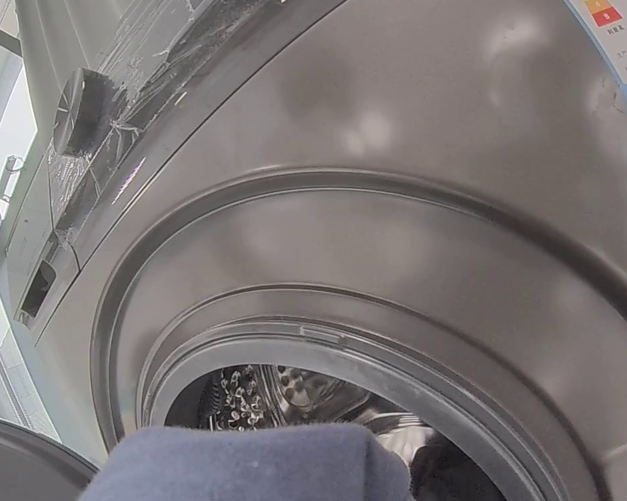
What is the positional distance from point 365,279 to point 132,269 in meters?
0.15

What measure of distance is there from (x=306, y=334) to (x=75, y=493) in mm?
286

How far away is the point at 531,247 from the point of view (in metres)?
0.11

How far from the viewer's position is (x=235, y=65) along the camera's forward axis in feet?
0.48

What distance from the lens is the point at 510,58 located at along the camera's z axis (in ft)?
0.34

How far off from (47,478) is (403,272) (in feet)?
1.14

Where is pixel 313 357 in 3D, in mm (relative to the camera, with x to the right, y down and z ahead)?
(0, 48, 152)

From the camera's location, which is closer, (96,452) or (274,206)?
(274,206)

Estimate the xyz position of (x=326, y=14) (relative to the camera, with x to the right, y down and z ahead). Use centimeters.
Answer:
(0.6, -9.4, 12.8)

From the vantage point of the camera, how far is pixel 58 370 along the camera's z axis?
300 mm

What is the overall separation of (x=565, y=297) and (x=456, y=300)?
3.9 cm

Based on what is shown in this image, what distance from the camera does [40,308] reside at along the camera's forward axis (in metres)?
0.29

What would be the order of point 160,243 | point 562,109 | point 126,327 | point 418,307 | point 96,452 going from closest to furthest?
point 562,109 < point 418,307 < point 160,243 < point 126,327 < point 96,452

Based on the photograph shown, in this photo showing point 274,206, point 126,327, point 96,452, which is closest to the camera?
point 274,206

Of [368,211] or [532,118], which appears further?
[368,211]

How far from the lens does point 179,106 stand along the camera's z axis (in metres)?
0.16

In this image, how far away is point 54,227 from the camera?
0.757 feet

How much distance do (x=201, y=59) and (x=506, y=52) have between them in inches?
4.95

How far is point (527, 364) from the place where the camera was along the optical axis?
114 millimetres

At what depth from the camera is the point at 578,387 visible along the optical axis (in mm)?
105

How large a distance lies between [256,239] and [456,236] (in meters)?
0.09

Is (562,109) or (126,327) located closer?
(562,109)

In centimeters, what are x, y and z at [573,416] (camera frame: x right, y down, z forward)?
(10.3, 5.8, 10.6)
